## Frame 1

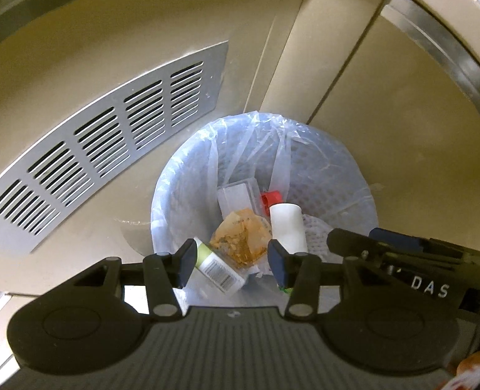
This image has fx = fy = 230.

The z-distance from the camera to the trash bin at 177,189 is 220 mm.
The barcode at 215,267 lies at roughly 227 mm from the camera.
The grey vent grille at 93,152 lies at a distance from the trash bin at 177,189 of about 99 mm.
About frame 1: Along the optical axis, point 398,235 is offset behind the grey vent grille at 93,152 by 36 mm.
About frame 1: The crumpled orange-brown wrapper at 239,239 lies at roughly 258 mm from the camera.
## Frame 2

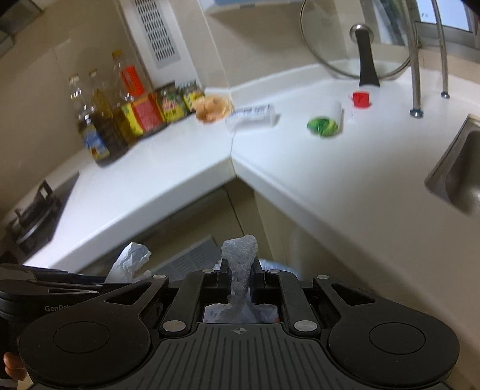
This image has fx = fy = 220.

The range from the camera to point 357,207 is 181 mm.
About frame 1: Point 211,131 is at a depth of 234 mm.
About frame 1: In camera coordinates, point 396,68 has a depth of 152 mm.
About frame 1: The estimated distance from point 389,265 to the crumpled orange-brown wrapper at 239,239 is 173 mm.
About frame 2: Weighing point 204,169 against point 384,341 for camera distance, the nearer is point 384,341.
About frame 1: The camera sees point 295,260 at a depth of 109 mm.
